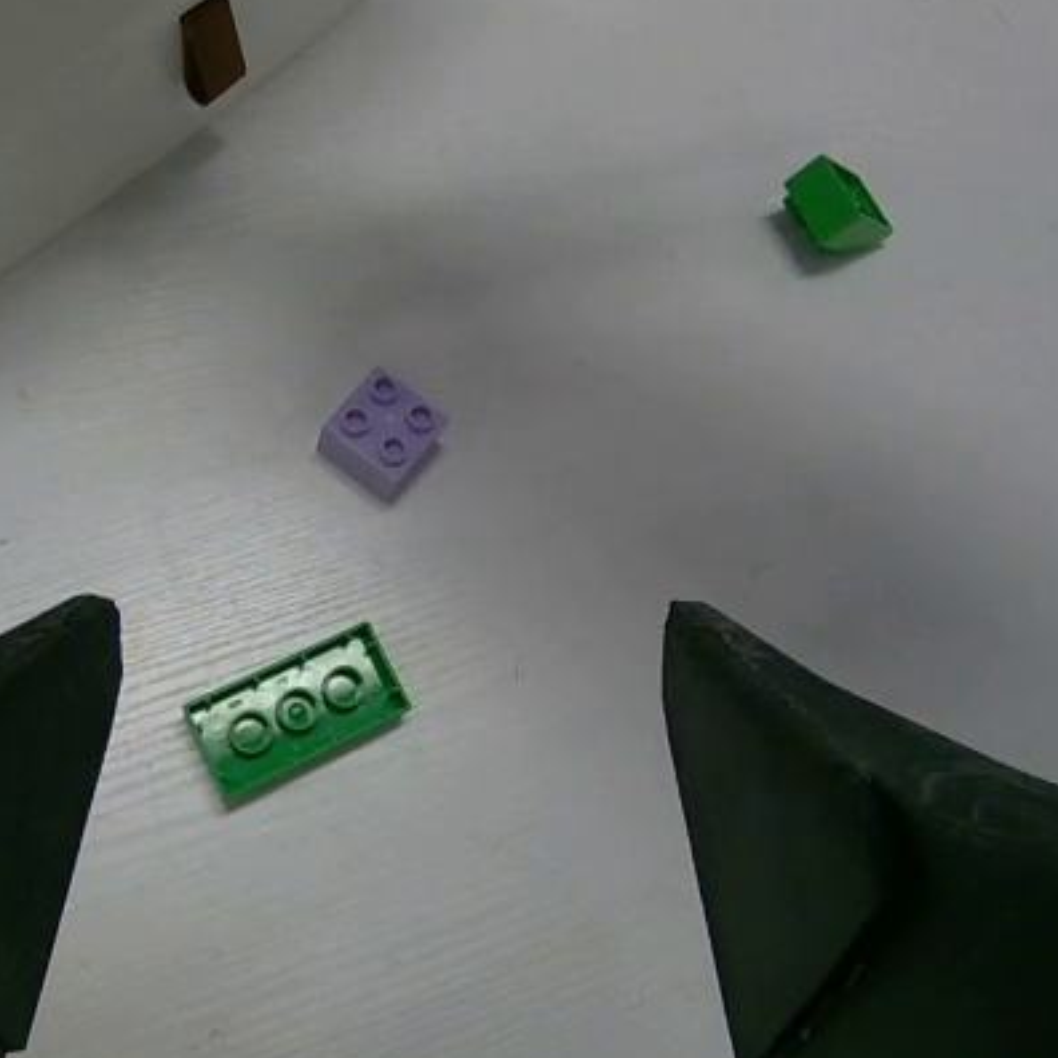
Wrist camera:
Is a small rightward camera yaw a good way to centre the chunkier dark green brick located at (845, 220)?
yes
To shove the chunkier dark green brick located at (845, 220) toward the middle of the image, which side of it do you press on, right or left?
right
